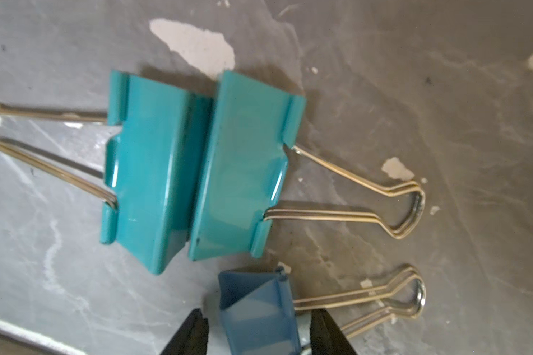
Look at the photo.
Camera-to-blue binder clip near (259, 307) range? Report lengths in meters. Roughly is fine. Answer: 0.09 meters
